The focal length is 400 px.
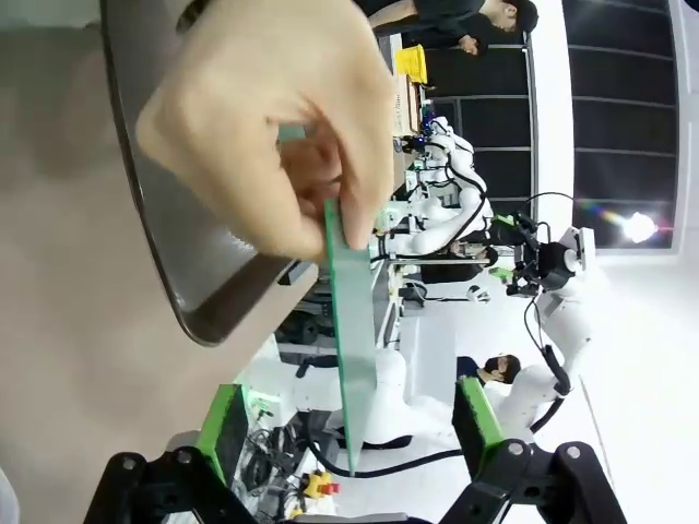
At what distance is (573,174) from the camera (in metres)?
5.122

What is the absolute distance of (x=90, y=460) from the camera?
35.8 centimetres

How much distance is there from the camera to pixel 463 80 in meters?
5.338

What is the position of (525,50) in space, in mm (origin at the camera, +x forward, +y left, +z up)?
(4823, -2599, 3194)

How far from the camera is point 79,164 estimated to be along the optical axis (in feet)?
1.195

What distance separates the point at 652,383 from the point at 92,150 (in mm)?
4417

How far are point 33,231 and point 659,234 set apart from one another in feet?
22.897

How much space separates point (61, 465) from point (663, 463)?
12.356ft

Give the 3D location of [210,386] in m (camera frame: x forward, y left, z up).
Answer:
(0.615, 0.236, -0.203)

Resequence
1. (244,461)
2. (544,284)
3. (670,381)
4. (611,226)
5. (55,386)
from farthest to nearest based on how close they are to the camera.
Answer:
1. (611,226)
2. (670,381)
3. (244,461)
4. (544,284)
5. (55,386)

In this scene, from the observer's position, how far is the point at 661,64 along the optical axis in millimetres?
3978

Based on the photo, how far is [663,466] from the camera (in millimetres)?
2191

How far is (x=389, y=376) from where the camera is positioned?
910 mm

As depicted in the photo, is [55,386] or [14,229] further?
[55,386]

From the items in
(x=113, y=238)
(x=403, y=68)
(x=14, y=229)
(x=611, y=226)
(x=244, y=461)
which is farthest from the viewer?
(x=611, y=226)

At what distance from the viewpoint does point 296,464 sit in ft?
3.888

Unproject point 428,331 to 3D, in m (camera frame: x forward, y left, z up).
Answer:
(2.572, -0.523, -0.432)

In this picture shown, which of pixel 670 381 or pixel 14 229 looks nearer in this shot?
pixel 14 229

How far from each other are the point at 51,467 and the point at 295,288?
2.344ft

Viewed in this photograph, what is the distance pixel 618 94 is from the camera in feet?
14.556

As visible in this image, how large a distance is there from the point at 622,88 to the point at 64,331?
21.261 ft

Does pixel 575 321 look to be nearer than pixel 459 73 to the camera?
Yes

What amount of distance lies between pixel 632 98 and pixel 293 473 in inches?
246.46
